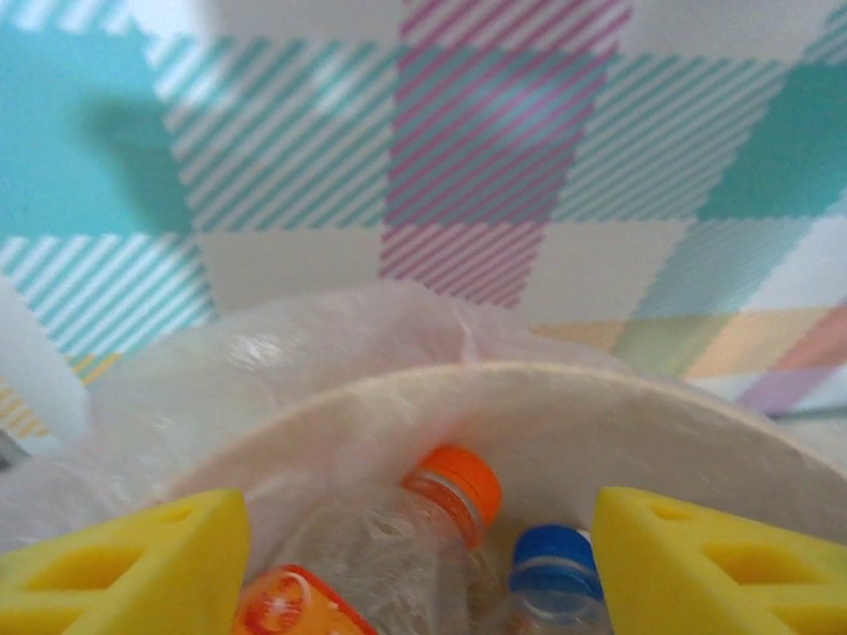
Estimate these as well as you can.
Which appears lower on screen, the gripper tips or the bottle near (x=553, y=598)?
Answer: the bottle near (x=553, y=598)
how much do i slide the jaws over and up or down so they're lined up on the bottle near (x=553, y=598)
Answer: right by 1.7 inches / down by 3.2 inches
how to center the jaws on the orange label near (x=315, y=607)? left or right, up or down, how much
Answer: left by 0.9 inches / down by 1.5 inches
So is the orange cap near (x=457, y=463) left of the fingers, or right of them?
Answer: right
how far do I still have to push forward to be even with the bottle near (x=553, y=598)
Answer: 1.6 inches
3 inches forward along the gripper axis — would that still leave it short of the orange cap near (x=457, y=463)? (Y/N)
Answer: N
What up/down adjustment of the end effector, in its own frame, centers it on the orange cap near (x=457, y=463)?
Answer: down by 1.8 inches
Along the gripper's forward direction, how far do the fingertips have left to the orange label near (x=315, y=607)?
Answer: 0.3 inches
